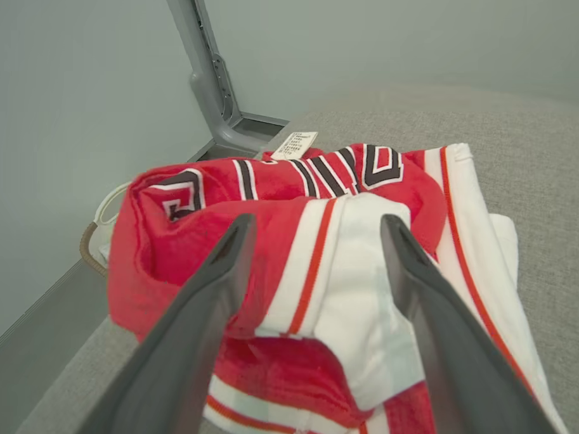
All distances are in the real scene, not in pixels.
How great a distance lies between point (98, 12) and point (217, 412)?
2.021 feet

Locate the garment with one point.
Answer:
(283, 192)

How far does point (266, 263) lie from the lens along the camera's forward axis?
0.116 meters

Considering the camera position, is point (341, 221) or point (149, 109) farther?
point (149, 109)

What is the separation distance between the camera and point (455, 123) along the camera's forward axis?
0.831ft

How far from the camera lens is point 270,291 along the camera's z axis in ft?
0.361

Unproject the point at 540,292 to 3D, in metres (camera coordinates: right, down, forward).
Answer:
(0.128, 0.039, 0.148)

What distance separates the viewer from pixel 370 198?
142mm

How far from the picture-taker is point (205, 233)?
0.399 ft

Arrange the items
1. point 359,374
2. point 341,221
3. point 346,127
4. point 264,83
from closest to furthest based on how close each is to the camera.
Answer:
point 359,374 < point 341,221 < point 346,127 < point 264,83

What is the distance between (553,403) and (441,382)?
106 millimetres

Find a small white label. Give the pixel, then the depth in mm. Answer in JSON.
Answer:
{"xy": [295, 144], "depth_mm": 212}

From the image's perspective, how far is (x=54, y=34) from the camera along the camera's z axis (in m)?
0.448

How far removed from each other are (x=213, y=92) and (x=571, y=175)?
70.1cm

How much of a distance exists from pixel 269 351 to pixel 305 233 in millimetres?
49

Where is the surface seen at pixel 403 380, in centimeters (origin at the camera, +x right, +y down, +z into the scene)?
(4.2, 6.0, 11.2)

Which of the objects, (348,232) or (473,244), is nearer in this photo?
(348,232)

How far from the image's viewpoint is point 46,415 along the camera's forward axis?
0.544ft

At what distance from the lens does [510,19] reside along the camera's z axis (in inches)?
16.78
